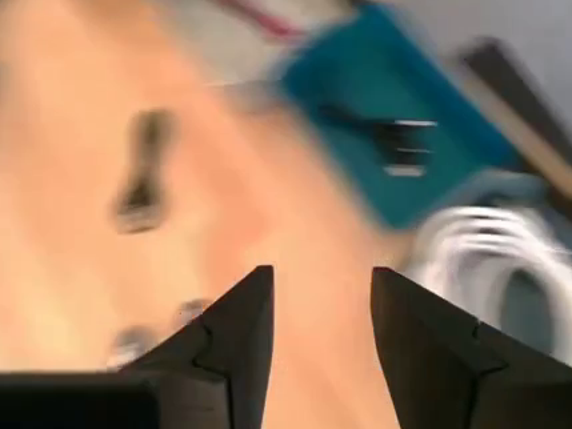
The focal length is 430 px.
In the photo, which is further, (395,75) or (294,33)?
(294,33)

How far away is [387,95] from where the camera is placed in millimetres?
425

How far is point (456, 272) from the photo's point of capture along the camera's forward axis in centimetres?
30.5

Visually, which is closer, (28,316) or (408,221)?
(408,221)

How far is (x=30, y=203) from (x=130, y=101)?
16.3 cm

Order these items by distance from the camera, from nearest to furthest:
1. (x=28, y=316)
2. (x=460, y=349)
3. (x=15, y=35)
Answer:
1. (x=460, y=349)
2. (x=28, y=316)
3. (x=15, y=35)

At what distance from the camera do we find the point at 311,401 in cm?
38.1

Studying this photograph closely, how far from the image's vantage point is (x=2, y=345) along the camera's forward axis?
459mm

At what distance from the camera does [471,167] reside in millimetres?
392

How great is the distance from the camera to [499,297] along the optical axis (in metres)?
0.314

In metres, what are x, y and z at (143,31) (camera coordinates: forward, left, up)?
(0.510, 0.170, 0.218)

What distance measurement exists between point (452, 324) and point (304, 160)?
0.365 meters

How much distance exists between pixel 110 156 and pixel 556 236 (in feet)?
1.437

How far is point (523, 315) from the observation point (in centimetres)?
31.7

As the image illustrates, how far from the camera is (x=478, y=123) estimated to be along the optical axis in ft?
1.189

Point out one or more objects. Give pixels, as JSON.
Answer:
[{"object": "white cable coil", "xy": [502, 273]}]

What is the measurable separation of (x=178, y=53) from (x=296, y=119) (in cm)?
16.7

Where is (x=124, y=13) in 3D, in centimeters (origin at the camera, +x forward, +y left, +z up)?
(52.2, 19.6, 24.4)
